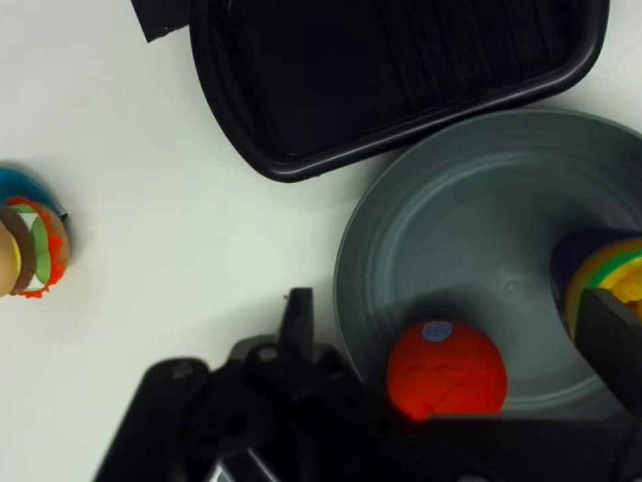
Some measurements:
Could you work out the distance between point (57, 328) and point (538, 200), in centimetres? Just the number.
41.7
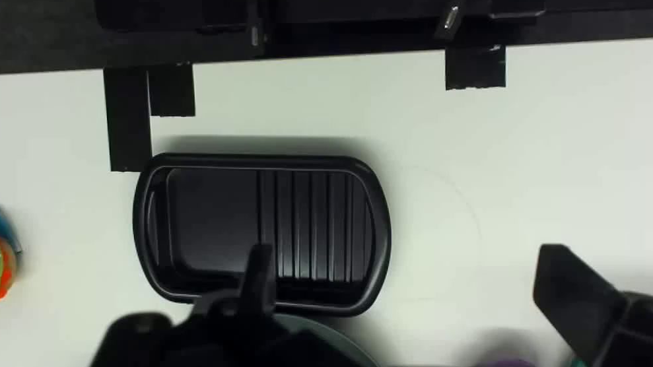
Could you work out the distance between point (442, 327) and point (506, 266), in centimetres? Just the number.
8.5
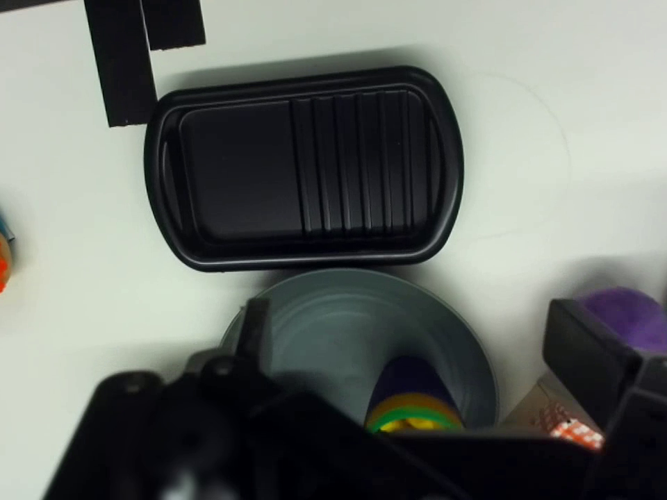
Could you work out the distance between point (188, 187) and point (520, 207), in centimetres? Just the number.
28.2
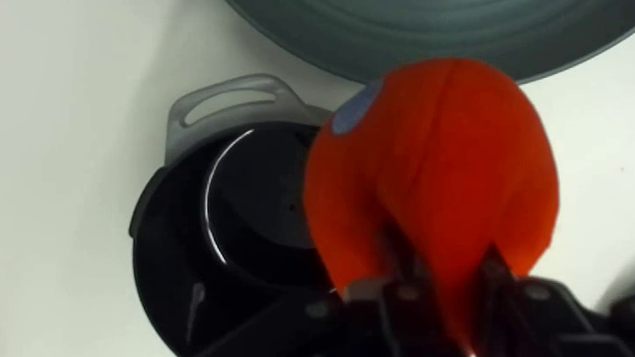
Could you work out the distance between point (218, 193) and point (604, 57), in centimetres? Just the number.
19.8
